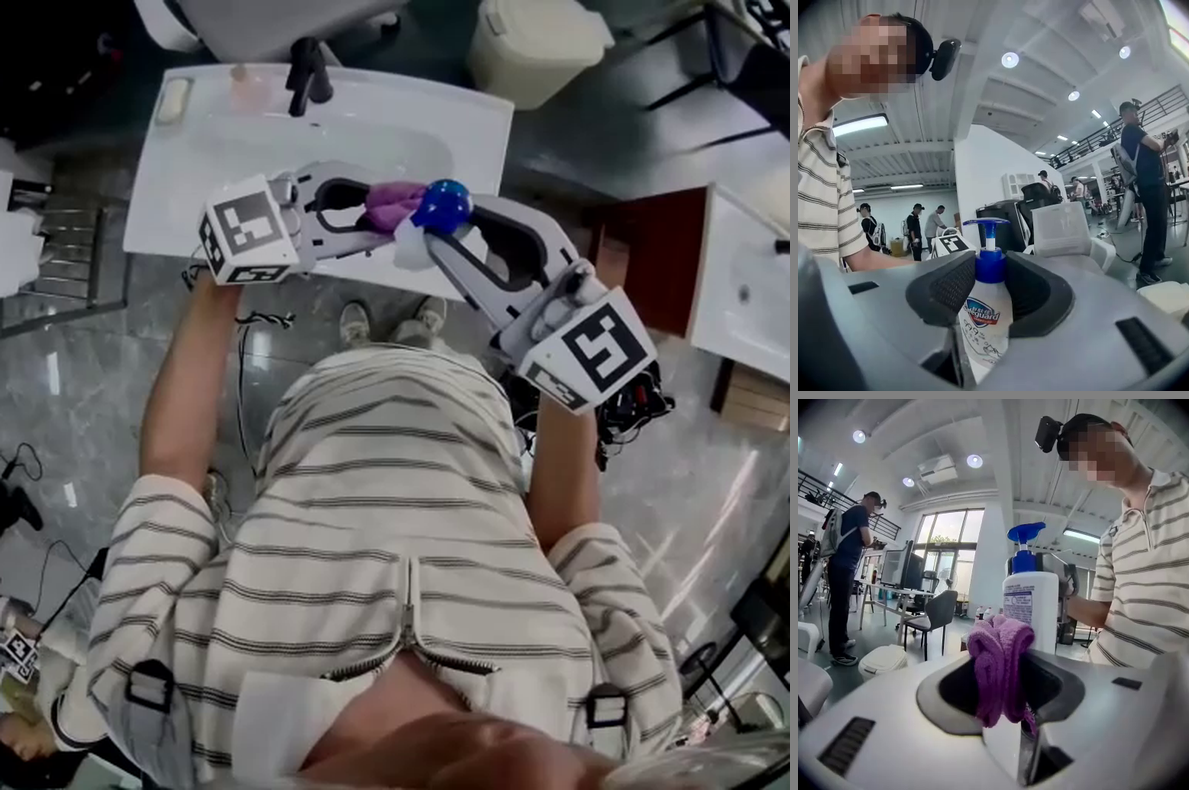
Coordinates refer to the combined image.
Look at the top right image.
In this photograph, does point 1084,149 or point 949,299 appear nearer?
point 949,299

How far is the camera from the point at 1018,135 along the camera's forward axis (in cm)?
621.5

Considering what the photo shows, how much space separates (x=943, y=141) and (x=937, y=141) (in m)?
0.11

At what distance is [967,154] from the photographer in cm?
190.6

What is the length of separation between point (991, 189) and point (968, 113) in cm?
176.3

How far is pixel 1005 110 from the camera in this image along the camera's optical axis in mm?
4601

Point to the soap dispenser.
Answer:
(983, 312)

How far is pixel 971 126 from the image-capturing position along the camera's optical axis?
3.00 m

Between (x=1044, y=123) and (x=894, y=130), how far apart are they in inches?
267.11

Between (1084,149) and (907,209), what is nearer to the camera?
(907,209)

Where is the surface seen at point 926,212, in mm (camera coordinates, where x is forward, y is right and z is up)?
(3975, -2558, -654)

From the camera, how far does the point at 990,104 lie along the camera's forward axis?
4.31 m

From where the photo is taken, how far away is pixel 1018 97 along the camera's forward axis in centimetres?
417.3

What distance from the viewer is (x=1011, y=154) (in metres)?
3.33

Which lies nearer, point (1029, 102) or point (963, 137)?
point (963, 137)

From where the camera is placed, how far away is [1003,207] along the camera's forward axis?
4.939 feet

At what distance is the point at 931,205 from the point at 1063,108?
763.8 centimetres

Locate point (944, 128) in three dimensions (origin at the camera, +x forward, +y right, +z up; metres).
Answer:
(1.870, -0.894, 1.260)
